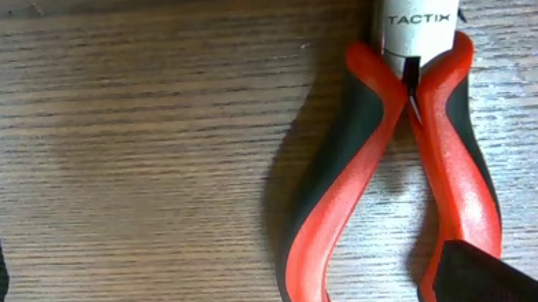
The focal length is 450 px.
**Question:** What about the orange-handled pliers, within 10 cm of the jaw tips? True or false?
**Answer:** true

